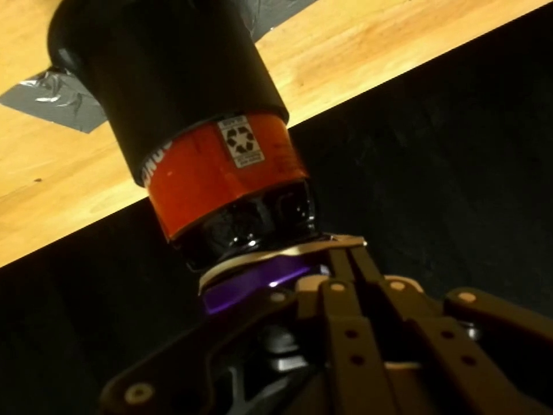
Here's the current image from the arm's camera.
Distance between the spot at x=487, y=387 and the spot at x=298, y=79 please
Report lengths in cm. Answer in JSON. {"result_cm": 28.2}
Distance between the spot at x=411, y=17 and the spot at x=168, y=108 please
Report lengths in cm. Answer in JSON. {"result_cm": 22.9}
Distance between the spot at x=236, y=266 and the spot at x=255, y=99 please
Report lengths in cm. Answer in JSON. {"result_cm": 6.9}
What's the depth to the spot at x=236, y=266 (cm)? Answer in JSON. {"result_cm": 15.6}
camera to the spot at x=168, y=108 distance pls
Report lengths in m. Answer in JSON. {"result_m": 0.162}
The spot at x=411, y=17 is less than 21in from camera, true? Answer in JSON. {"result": true}
